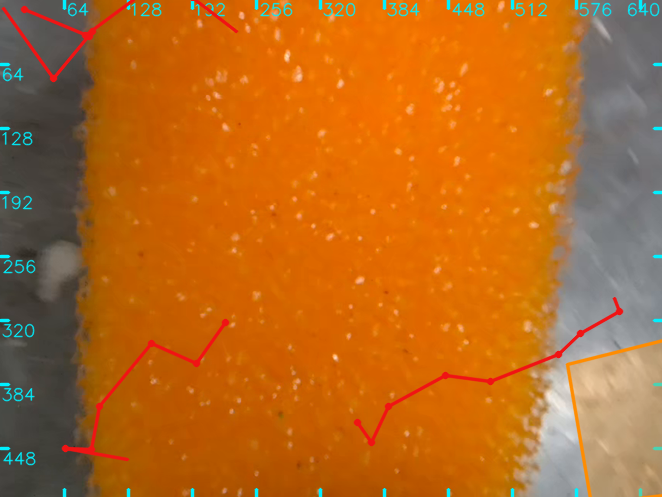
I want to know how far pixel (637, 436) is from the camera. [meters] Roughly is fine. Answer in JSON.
{"value_m": 0.12}
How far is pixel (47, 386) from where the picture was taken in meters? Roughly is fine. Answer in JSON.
{"value_m": 0.11}
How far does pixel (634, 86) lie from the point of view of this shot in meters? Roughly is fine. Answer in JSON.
{"value_m": 0.13}
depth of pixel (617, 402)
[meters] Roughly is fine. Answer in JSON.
{"value_m": 0.12}
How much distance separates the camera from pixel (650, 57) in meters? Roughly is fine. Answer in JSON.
{"value_m": 0.13}
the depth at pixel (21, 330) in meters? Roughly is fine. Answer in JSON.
{"value_m": 0.11}
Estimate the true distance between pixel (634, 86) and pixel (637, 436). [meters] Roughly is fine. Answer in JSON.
{"value_m": 0.08}
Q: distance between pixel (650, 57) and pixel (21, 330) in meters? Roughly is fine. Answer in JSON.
{"value_m": 0.16}
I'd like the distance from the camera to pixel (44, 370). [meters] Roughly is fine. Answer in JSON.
{"value_m": 0.11}
